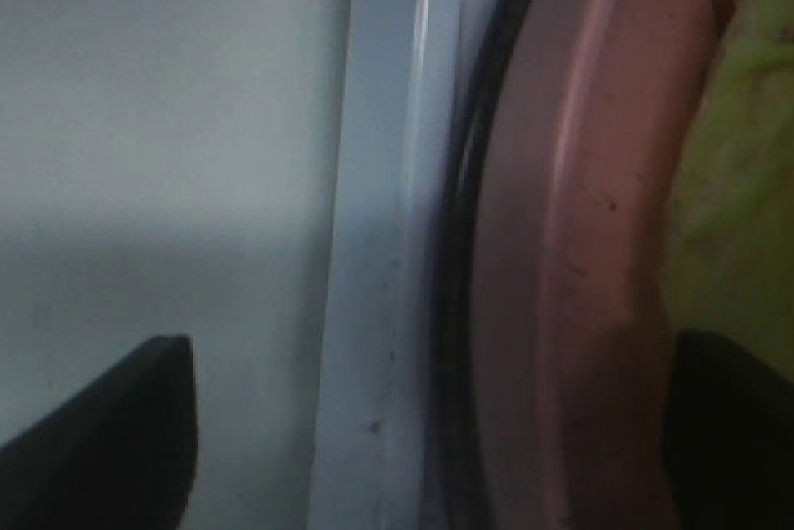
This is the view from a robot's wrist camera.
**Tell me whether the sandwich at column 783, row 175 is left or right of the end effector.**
right

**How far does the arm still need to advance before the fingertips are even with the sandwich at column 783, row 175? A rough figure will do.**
2 centimetres

